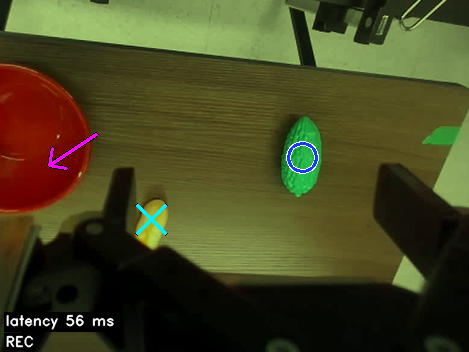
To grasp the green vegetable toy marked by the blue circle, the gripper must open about 4.5cm.
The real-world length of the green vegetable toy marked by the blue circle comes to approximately 9.4cm.
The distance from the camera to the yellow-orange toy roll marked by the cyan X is 52.2cm.
